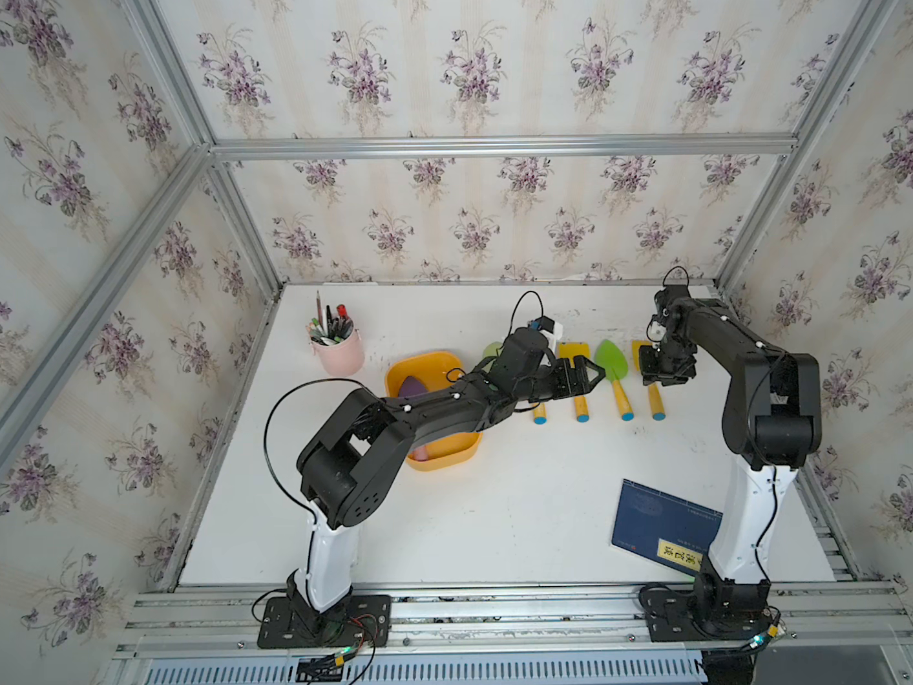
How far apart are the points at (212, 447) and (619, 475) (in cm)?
83.5
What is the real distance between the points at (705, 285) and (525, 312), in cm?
75.2
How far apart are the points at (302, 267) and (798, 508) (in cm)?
121.8
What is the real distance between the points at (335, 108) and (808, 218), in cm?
99.2
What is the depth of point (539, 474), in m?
0.917
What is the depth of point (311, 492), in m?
0.539
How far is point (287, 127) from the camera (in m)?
0.946
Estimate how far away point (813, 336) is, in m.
0.984
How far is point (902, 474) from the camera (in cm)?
78.2
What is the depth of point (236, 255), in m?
1.105
